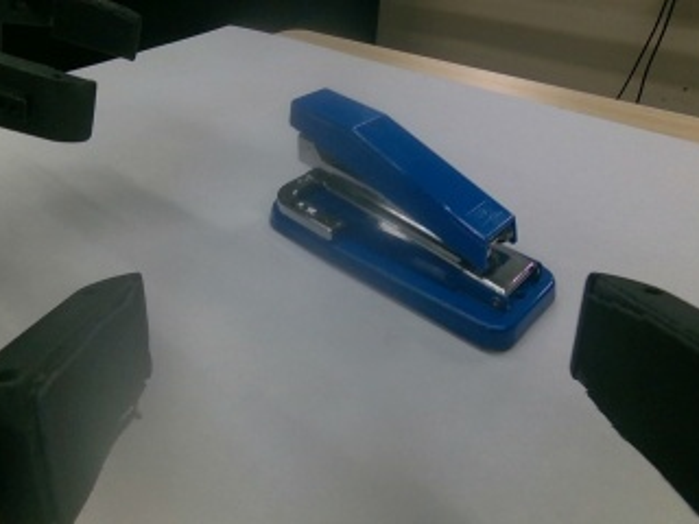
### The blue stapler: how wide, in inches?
2.3 inches.

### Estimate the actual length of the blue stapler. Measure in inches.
5.1 inches.

